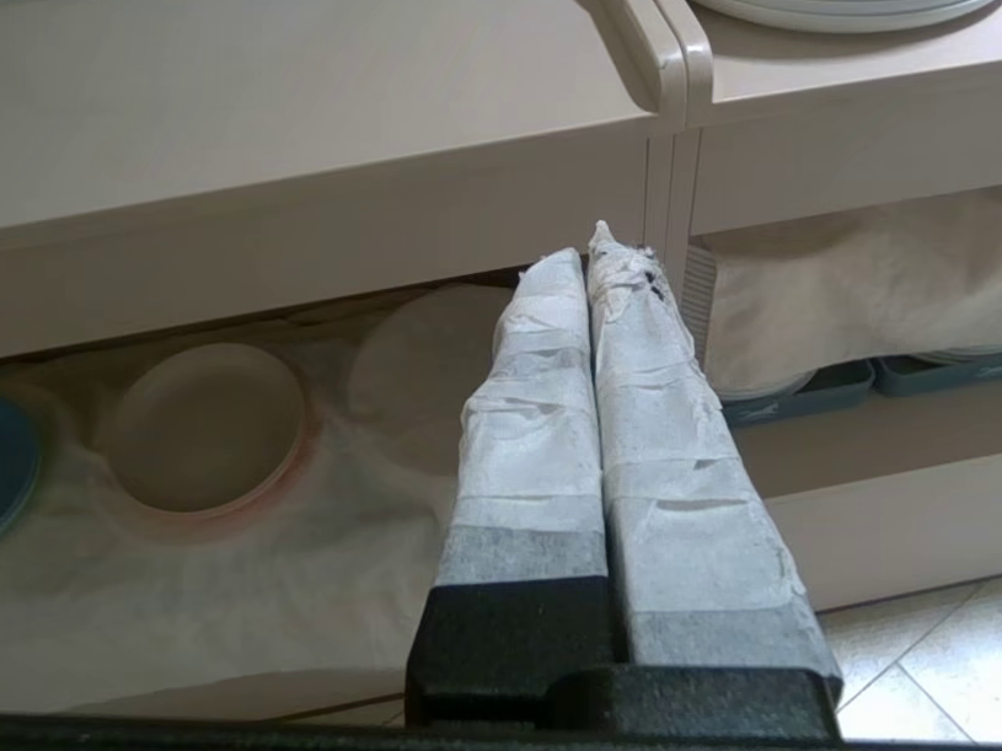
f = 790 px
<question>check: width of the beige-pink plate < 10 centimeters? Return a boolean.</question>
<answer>false</answer>
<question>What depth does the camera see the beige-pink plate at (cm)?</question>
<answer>80.2</answer>
